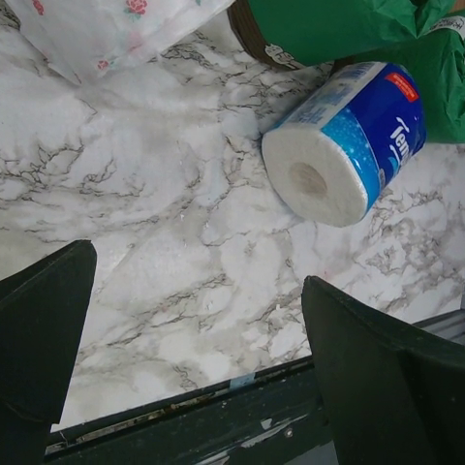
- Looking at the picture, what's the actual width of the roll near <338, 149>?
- Just about 9.9 cm.
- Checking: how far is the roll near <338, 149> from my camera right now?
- I'd estimate 28.7 cm.
